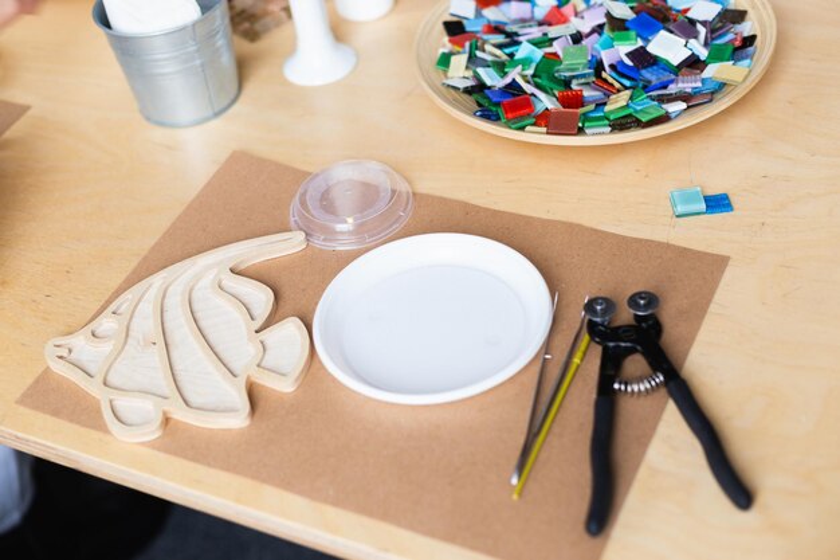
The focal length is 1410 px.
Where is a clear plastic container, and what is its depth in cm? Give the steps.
Position in the image: (352, 204)
Edge pixels: (291, 216), (411, 194)
Size in pixels = sqrt((411 - 291)**2 + (216 - 194)**2) = 122 px
True size ~ 9.6 cm
Depth = focal length * true size / size in pixels = 1410 * 9.6 / 122 = 111.0 cm
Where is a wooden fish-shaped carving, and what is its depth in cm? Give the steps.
Position in the image: (187, 344)
Edge pixels: (82, 387), (305, 245)
Size in pixels = sqrt((305 - 82)**2 + (387 - 245)**2) = 264 px
True size ~ 18.9 cm
Depth = focal length * true size / size in pixels = 1410 * 18.9 / 264 = 100.9 cm
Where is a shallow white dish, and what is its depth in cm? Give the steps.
Position in the image: (431, 320)
Edge pixels: (316, 339), (549, 298)
Size in pixels = sqrt((549 - 316)**2 + (339 - 298)**2) = 237 px
True size ~ 17.0 cm
Depth = focal length * true size / size in pixels = 1410 * 17.0 / 237 = 101.1 cm
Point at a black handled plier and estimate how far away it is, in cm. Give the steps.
Position in the image: (662, 375)
Edge pixels: (611, 300), (740, 506)
Size in pixels = sqrt((740 - 611)**2 + (506 - 300)**2) = 243 px
True size ~ 16.2 cm
Depth = focal length * true size / size in pixels = 1410 * 16.2 / 243 = 94.0 cm
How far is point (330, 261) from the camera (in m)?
1.07
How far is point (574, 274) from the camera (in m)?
1.03
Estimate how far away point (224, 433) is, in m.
0.96
